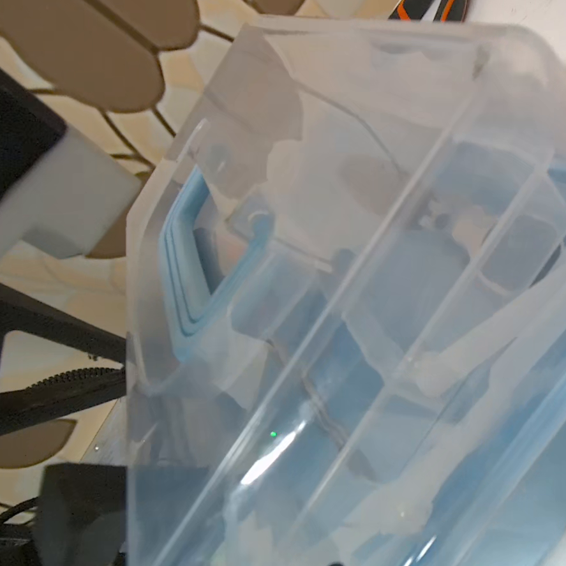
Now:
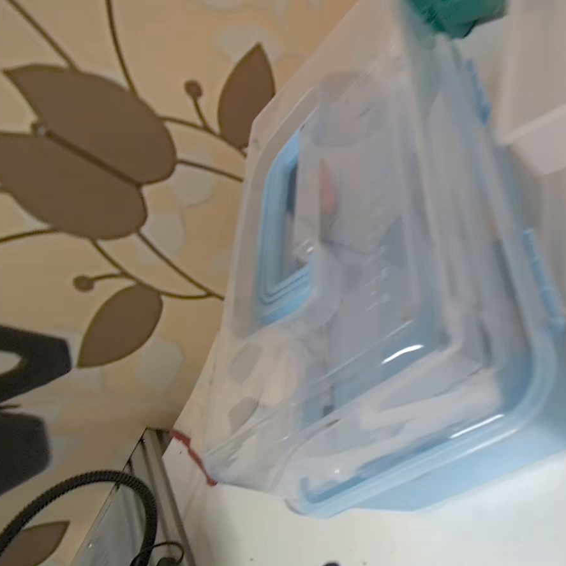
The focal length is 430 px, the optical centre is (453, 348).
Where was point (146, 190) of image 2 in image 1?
[164, 58]
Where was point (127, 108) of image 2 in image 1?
out of view
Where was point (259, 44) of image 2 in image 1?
out of view
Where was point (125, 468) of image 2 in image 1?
hidden
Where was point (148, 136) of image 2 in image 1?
out of view
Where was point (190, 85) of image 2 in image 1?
out of view
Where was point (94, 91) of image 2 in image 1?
out of view
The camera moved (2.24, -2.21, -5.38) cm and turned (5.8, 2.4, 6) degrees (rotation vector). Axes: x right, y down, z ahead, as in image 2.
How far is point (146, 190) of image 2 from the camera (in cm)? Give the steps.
In image 1: (164, 58)
Lens distortion: small, but non-square pixels can throw off triangulation
Depth by eye ≈ 47.4 cm
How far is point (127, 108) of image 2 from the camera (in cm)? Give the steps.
In image 1: out of view, so can't triangulate
Depth by eye ≈ 44.1 cm
